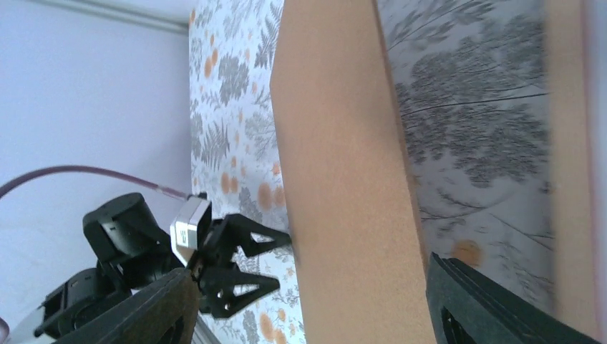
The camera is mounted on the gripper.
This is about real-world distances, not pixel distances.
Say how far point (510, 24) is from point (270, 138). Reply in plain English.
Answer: In the real scene, point (510, 24) and point (270, 138) are separated by 295 mm, point to point.
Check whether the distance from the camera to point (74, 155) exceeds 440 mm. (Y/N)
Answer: Y
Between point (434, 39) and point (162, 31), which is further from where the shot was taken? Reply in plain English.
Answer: Of point (162, 31) and point (434, 39), the more distant from the viewpoint is point (162, 31).
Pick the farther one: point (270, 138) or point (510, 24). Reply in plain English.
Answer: Between point (270, 138) and point (510, 24), the more distant from the lens is point (270, 138).
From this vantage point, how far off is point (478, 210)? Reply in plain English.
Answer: Along the camera's viewing axis, point (478, 210) is 208 mm out.
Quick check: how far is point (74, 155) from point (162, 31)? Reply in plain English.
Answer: From point (74, 155) to point (162, 31) it is 337 mm.
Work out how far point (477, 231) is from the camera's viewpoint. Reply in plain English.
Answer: In camera coordinates, point (477, 231) has a depth of 209 mm.
